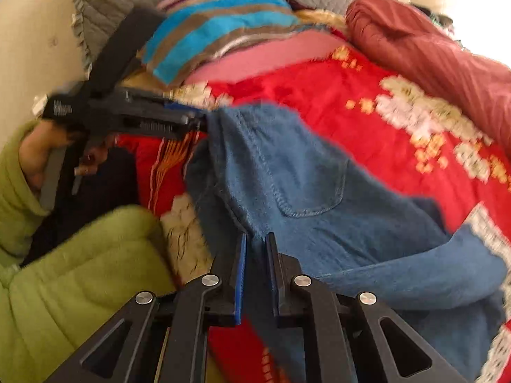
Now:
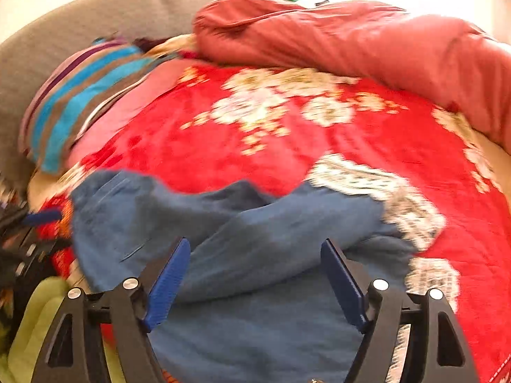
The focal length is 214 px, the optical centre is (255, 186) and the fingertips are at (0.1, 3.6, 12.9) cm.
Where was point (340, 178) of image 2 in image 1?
[487, 234]
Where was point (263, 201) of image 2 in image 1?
[443, 229]
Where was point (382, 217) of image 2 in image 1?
[501, 281]
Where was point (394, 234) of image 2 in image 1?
[501, 300]
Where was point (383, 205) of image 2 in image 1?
[507, 271]
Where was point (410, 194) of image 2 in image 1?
out of view
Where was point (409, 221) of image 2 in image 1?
[509, 293]
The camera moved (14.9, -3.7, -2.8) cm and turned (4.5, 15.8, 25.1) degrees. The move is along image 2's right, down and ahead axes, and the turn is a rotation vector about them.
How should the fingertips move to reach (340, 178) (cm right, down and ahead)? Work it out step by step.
Match in image 1: (487, 234)
Lens distortion: too large to triangulate
Depth by eye ≈ 25.1 cm
Right of the camera ≈ 10.6 cm
Down from the camera ≈ -0.9 cm
Offset = (right, down, depth) - fingertips = (10.6, -0.9, 25.1) - (0.1, 3.6, 12.9) = (10.5, -4.5, 12.2) cm
Between the fingers? no
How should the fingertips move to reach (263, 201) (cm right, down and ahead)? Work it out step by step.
Match in image 1: (443, 229)
Lens distortion: too large to triangulate
Depth by eye ≈ 24.2 cm
Right of the camera = (x - centre x) * depth / focal length = (263 - 255) * 24.2 / 214 = 0.9 cm
Down from the camera = (y - centre y) * depth / focal length = (201 - 186) * 24.2 / 214 = 1.7 cm
Offset = (right, down, depth) - fingertips = (0.9, 1.7, 24.2) - (0.1, 3.6, 12.9) = (0.8, -1.9, 11.3) cm
Between the fingers? no
